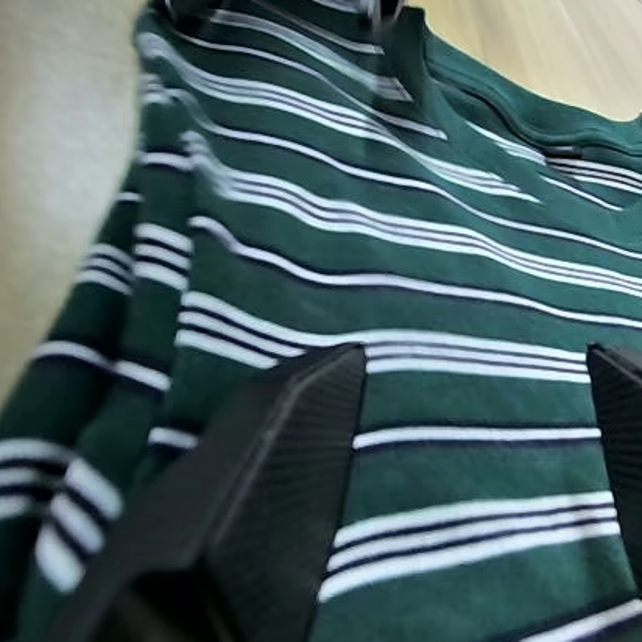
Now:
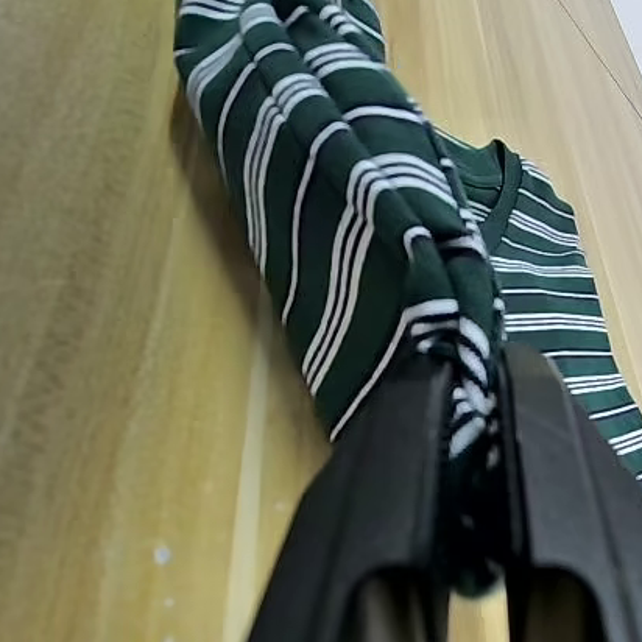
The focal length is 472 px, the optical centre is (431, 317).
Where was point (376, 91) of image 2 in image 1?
moved
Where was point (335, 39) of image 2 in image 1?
moved
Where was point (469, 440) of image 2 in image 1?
moved
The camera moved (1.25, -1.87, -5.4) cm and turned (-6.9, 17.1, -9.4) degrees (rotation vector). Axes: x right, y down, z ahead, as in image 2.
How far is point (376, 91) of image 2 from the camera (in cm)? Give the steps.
Match in image 1: it moved, so can't triangulate
Estimated depth ≈ 12.5 cm
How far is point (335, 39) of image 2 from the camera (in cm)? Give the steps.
Match in image 1: it moved, so can't triangulate
Estimated depth ≈ 13.7 cm
